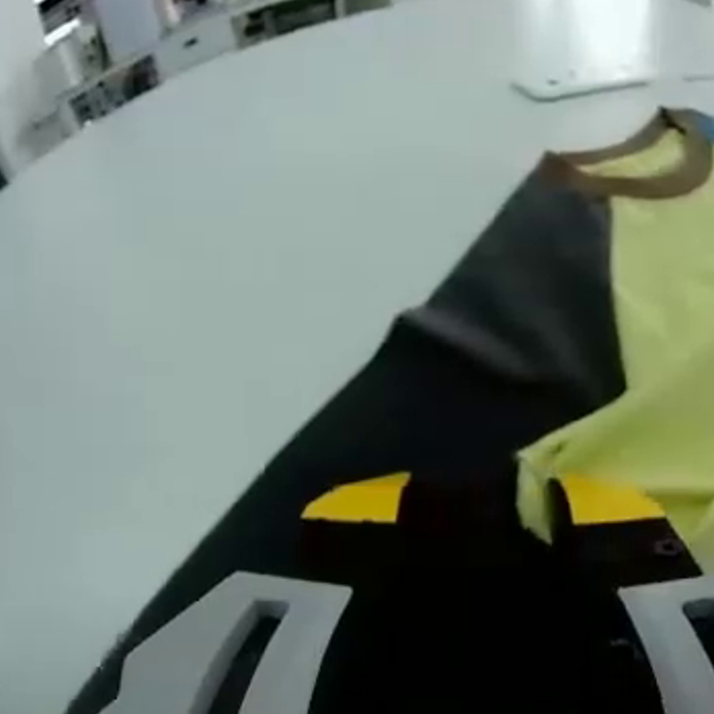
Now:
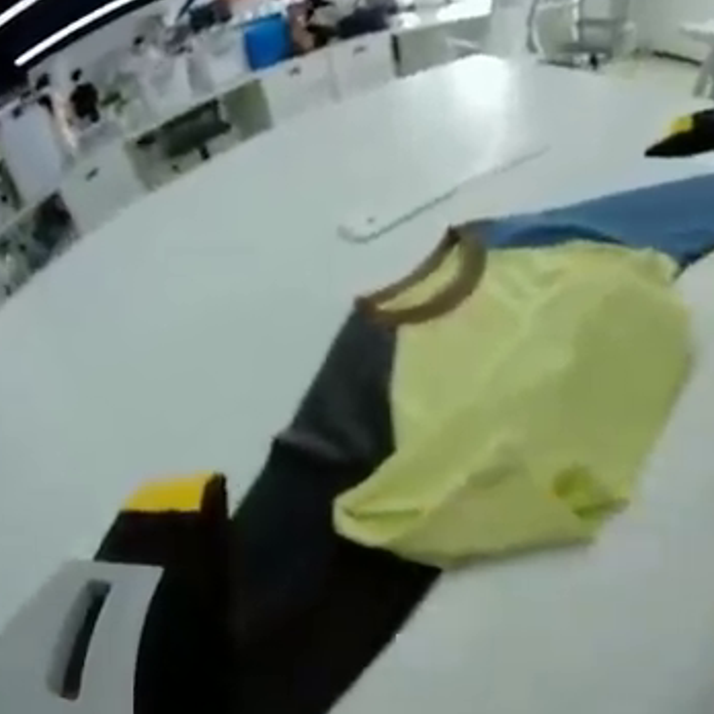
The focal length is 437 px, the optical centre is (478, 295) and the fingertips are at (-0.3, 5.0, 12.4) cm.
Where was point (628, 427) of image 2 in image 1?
out of view
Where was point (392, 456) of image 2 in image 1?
[623, 388]
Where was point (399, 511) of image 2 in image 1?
[667, 490]
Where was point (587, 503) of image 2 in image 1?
out of view
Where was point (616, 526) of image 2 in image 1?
out of view
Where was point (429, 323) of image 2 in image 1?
[654, 205]
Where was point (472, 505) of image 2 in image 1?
out of view
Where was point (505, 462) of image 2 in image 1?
out of view
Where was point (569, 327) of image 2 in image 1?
out of view
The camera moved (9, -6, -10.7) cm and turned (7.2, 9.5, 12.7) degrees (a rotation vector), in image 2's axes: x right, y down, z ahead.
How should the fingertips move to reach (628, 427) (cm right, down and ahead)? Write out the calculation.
Same point in image 1: out of view, so can't triangulate
Depth: about 26.0 cm
Right of the camera: about 9.6 cm
Down from the camera: about 8.5 cm
Offset = (right, down, depth) - fingertips = (9.6, 8.5, 26.0) - (-0.3, 5.0, 12.4) = (9.9, 3.5, 13.6) cm
Between the fingers? no
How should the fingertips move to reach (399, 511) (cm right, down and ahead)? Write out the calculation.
Same point in image 1: (667, 490)
Lens distortion: too large to triangulate
Depth: about 21.1 cm
Right of the camera: about -4.3 cm
Down from the camera: about 11.6 cm
Offset = (right, down, depth) - fingertips = (-4.3, 11.6, 21.1) - (-0.3, 5.0, 12.4) = (-4.0, 6.6, 8.7) cm
Between the fingers? no
